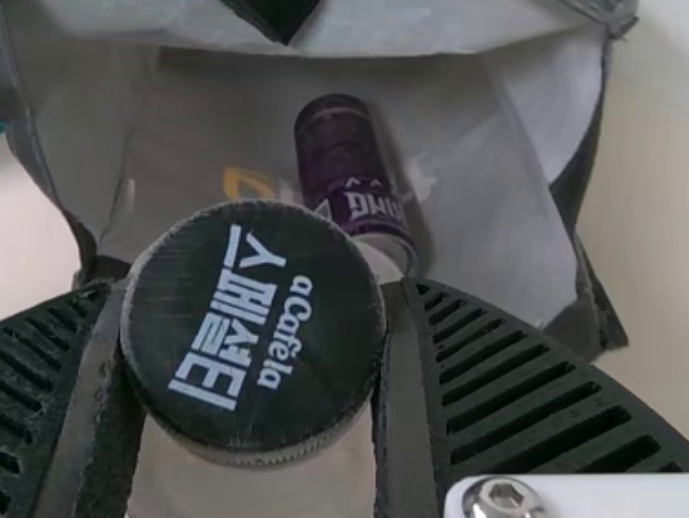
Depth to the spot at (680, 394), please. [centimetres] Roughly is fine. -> 41
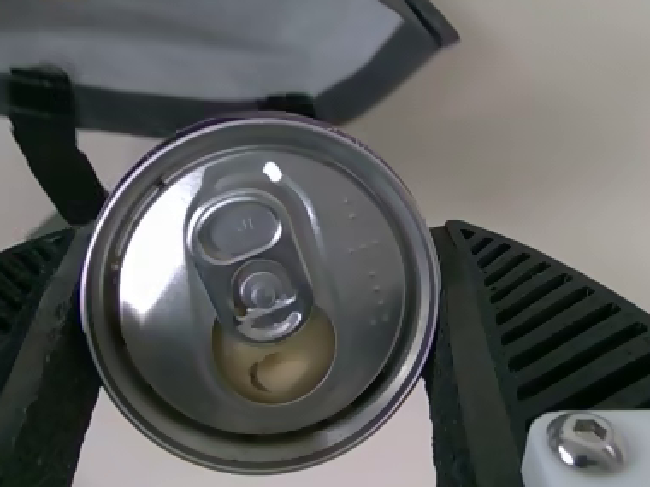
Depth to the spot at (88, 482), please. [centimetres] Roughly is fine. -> 39
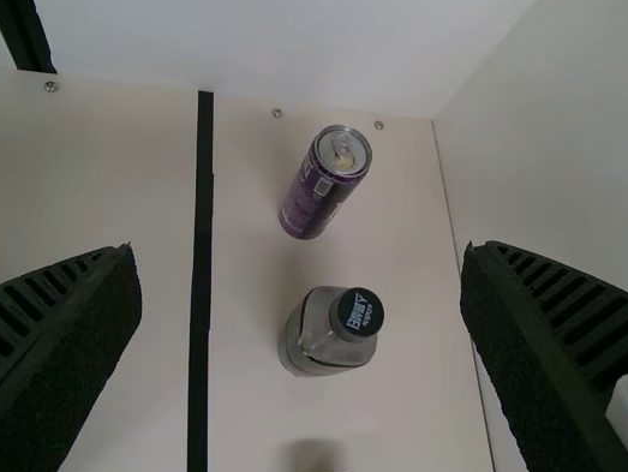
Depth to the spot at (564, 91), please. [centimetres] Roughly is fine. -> 44
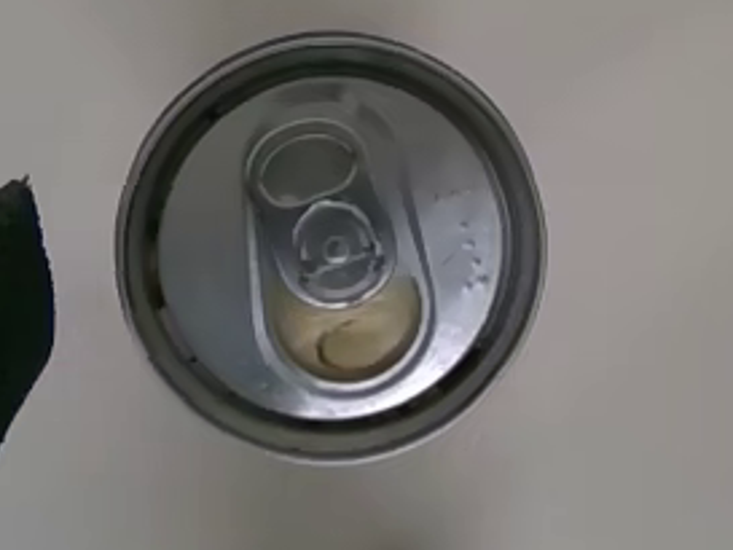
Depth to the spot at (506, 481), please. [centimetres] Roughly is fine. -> 30
